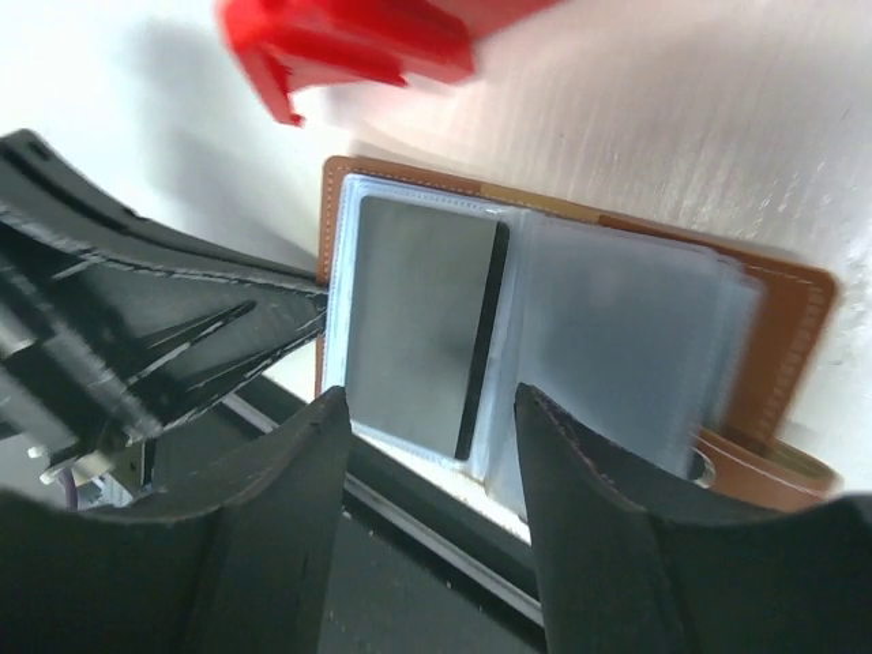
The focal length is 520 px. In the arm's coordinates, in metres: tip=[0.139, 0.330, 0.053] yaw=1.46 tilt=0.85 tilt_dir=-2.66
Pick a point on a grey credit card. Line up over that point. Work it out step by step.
Grey credit card: pixel (417, 320)
Where the gripper would land: (484, 363)
Offset right in the image: about -0.026 m
Offset up in the image: about 0.012 m
Image right, in the arm's axes = (cos(yaw), sin(yaw)) = (cos(1.46), sin(1.46)) = (0.111, 0.994)
Image up, in the arm's axes = (-sin(yaw), cos(yaw)) = (-0.994, 0.111)
Move = offset right * image right + offset up * image up = -0.026 * (0.111, 0.994) + 0.012 * (-0.994, 0.111) = (-0.015, -0.025) m
Goal = tip + move = (0.139, 0.330) + (-0.015, -0.025) = (0.124, 0.305) m
Length of the move = sqrt((-0.015)^2 + (-0.025)^2) = 0.029 m
Lined up already (within 0.02 m)? 0.029 >= 0.02, so no
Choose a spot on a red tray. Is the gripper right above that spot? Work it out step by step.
Red tray: pixel (354, 49)
Where the gripper would land: (484, 363)
Offset right in the image: about -0.015 m
Offset up in the image: about 0.090 m
Image right, in the arm's axes = (cos(yaw), sin(yaw)) = (cos(1.46), sin(1.46)) = (0.111, 0.994)
Image up, in the arm's axes = (-sin(yaw), cos(yaw)) = (-0.994, 0.111)
Move = offset right * image right + offset up * image up = -0.015 * (0.111, 0.994) + 0.090 * (-0.994, 0.111) = (-0.091, -0.005) m
Goal = tip + move = (0.139, 0.330) + (-0.091, -0.005) = (0.048, 0.325) m
Length of the move = sqrt((-0.091)^2 + (-0.005)^2) = 0.091 m
Lined up (within 0.02 m)? 0.091 >= 0.02, so no
